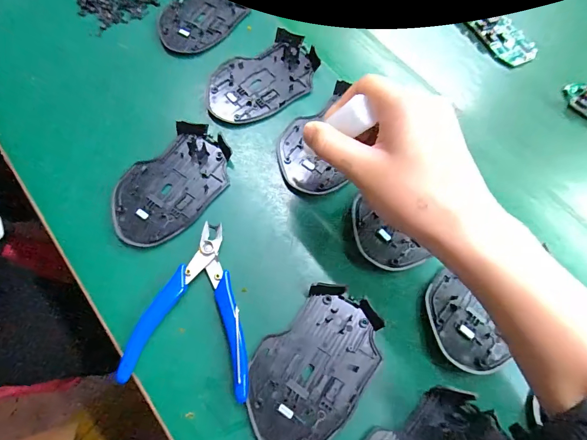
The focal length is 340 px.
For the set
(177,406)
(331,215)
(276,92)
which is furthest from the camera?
(276,92)

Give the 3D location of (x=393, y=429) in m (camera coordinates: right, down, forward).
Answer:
(0.067, 0.143, 0.243)

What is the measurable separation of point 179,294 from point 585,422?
235mm

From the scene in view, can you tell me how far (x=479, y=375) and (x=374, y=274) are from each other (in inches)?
3.82

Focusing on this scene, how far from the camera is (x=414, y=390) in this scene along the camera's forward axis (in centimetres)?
25.2

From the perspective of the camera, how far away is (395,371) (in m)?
0.254

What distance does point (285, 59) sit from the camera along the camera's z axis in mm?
341

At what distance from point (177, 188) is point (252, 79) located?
0.132 m

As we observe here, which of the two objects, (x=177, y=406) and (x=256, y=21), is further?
(x=256, y=21)

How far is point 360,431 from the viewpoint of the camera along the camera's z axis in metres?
0.239

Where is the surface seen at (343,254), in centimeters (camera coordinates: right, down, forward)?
(3.9, 2.8, 28.0)

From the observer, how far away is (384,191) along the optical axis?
0.203 metres

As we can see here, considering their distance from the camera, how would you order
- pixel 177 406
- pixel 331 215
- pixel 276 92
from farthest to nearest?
pixel 276 92, pixel 331 215, pixel 177 406

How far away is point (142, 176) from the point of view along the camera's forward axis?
0.932ft

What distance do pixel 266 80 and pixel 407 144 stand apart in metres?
0.190

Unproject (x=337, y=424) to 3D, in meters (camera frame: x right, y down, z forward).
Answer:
(0.028, 0.138, 0.236)

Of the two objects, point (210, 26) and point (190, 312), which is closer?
point (190, 312)

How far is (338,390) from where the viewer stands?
0.244 m

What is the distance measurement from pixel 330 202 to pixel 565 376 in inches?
6.94

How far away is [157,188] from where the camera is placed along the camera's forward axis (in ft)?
0.933

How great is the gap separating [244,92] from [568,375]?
0.983ft

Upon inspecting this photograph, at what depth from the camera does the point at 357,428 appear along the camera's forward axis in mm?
239

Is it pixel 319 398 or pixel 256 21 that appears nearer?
pixel 319 398
